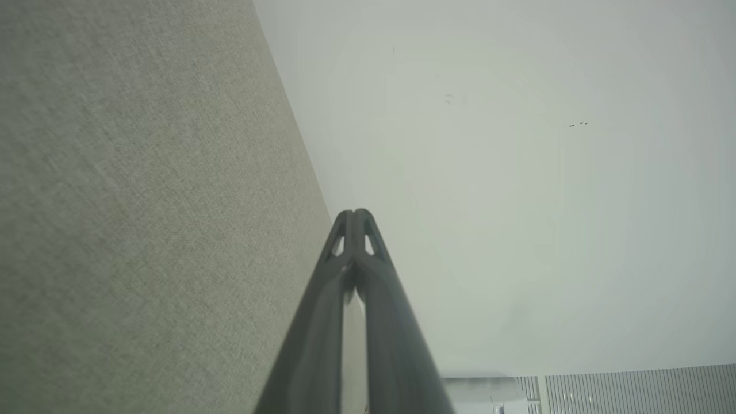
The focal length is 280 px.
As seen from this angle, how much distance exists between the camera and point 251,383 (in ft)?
0.727

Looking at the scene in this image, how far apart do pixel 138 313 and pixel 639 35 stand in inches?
30.64

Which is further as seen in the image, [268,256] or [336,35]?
[336,35]

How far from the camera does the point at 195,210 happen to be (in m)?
0.187

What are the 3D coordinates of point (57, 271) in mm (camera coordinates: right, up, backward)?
(-130, -31, -111)

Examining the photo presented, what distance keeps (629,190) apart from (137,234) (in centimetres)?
92.1

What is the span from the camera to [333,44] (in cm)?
51.8

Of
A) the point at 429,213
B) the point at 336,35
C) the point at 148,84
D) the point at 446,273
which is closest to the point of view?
the point at 148,84

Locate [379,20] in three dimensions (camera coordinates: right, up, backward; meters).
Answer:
(0.021, 0.311, -0.495)

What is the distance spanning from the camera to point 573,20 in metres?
0.478

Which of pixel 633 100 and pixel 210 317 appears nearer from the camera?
pixel 210 317

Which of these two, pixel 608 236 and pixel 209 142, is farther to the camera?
pixel 608 236

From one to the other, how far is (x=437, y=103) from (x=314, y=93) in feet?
0.817

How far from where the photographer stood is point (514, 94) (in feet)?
1.824

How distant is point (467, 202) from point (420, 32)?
40.2 centimetres

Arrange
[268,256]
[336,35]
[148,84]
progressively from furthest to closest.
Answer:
[336,35], [268,256], [148,84]

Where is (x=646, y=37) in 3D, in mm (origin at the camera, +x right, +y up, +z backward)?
(503, 288, -481)

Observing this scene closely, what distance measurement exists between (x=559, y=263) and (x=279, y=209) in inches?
33.67

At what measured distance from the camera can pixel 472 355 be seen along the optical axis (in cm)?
111.4

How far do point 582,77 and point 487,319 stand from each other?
80.2cm

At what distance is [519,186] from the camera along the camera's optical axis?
2.223 feet

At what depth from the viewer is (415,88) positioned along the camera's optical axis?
0.558 meters

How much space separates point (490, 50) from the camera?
20.21 inches
